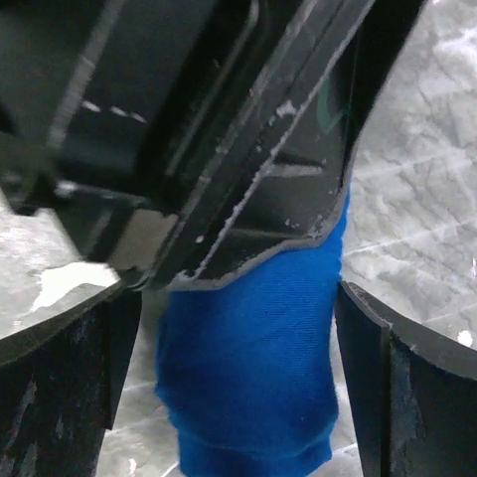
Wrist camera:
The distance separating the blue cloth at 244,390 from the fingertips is 0.038 m.
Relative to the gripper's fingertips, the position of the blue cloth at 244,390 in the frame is lower.
